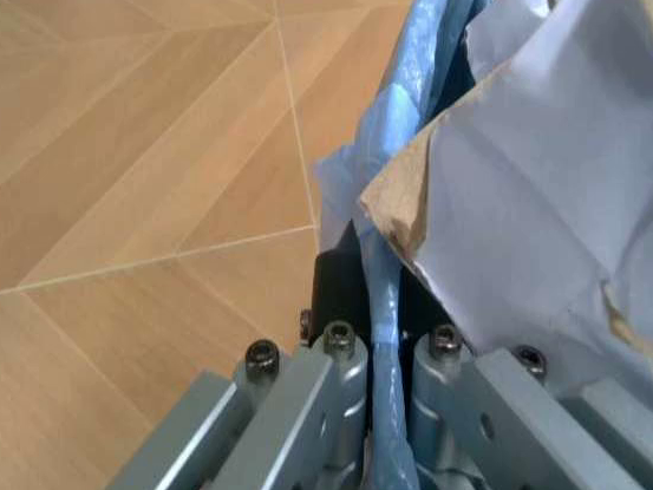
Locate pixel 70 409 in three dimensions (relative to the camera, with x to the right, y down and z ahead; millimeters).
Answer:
(-312, 150, 477)

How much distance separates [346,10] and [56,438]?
0.761 metres

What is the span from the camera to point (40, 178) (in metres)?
0.619

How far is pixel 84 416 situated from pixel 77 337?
84 mm

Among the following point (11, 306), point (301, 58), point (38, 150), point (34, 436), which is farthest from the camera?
point (301, 58)

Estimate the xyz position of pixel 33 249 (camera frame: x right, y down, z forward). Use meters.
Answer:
(-0.424, 0.005, 0.567)

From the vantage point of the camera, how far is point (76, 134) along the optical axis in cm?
66.0

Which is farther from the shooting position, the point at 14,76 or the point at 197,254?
the point at 14,76

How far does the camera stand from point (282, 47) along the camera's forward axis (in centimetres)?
77.3

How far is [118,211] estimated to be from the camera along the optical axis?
1.959 feet

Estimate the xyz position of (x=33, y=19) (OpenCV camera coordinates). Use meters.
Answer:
(-0.584, -0.338, 0.778)

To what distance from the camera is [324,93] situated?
72.3 centimetres

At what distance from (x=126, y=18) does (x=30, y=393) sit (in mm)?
576

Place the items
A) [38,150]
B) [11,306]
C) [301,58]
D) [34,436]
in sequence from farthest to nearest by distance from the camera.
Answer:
[301,58] → [38,150] → [11,306] → [34,436]

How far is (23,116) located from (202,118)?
0.997 feet

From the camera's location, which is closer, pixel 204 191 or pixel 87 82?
pixel 204 191

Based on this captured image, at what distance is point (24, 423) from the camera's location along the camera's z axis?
0.468 m

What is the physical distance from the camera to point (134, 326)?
1.719 feet

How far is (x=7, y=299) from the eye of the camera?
0.534m

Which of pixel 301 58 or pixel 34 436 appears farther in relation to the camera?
pixel 301 58

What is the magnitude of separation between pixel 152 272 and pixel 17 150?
12.10 inches

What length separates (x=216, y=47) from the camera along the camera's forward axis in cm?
76.5

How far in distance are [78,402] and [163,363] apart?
101 mm
